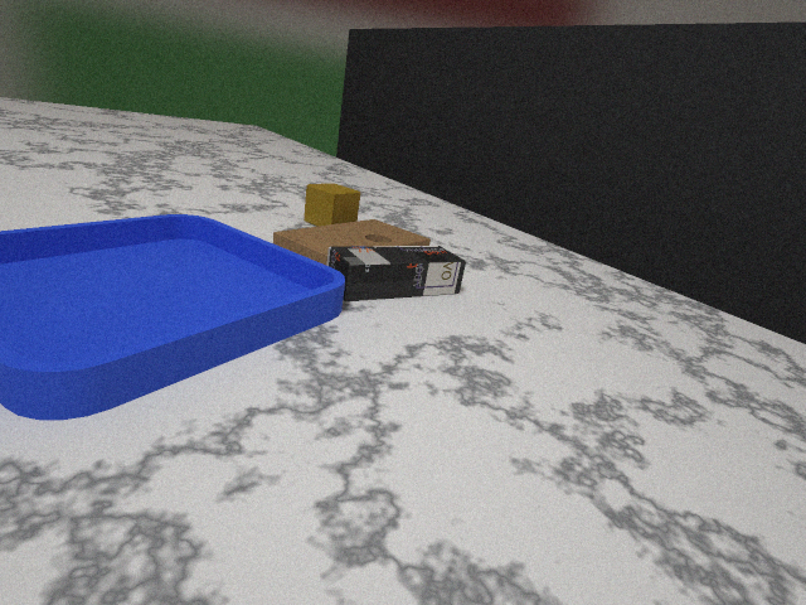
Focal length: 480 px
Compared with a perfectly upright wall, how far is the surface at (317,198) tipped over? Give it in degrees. 0
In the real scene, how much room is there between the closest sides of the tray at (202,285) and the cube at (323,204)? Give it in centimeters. 11
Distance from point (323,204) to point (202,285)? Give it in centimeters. 18
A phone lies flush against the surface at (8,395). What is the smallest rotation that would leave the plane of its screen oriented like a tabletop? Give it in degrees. 90
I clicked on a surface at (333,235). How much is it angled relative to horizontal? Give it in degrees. 0
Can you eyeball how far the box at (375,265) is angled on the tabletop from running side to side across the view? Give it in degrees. 30
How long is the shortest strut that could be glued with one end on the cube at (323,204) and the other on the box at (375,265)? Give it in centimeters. 12
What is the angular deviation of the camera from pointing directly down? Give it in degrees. 67
